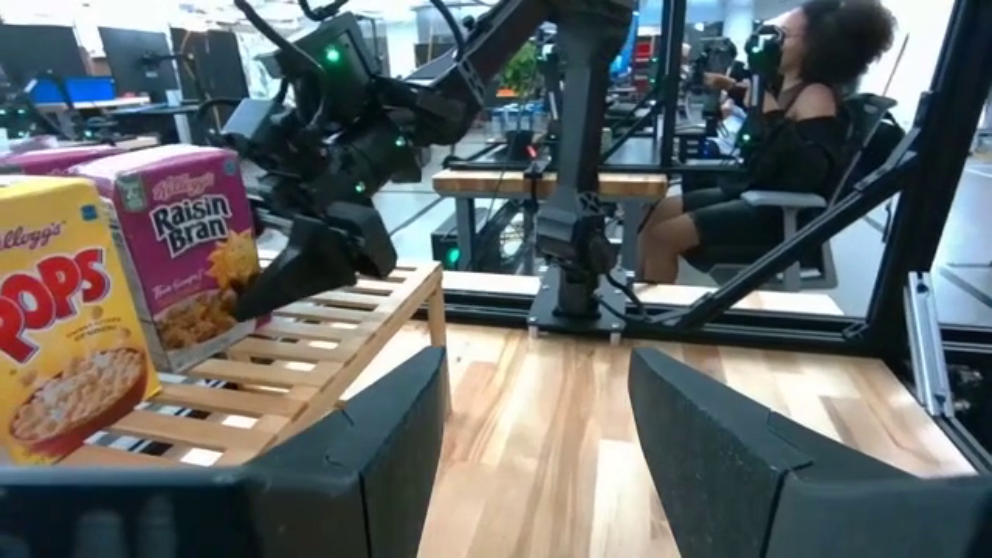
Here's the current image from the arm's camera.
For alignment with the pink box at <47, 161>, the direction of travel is left.
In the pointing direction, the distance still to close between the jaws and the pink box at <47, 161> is 19.9 cm.
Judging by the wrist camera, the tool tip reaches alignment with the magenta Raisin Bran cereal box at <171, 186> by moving up.
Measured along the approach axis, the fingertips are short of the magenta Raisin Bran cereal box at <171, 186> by 17.6 cm.
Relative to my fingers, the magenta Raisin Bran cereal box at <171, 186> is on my left.
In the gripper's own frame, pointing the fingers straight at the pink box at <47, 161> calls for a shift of 27.5 cm left and 2.3 cm up.
